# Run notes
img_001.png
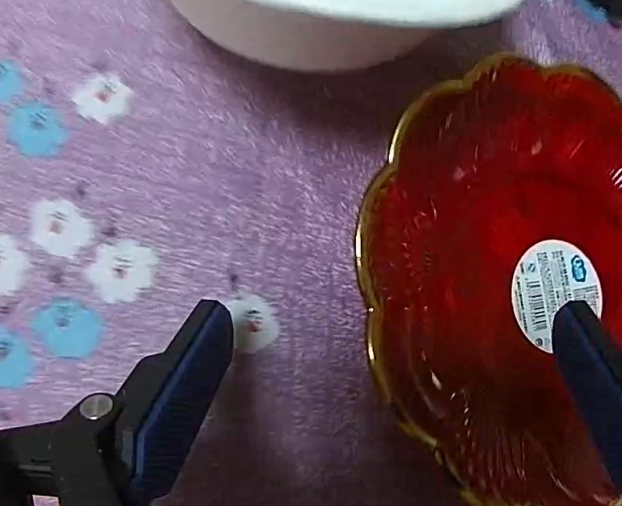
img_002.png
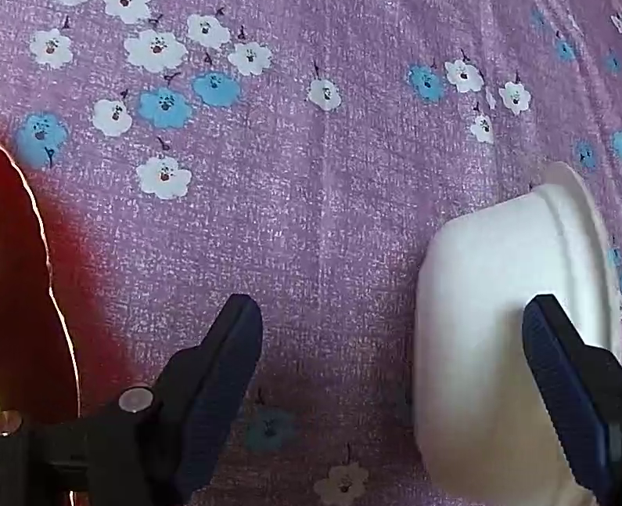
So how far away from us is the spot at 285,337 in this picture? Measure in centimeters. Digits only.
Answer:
19.8
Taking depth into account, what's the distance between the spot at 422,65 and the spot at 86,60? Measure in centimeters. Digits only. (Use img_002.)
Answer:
18.1
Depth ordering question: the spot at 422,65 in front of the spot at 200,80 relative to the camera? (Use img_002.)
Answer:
No
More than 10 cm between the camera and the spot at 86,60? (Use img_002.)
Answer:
Yes
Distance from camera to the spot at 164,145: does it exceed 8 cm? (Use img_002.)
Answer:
Yes
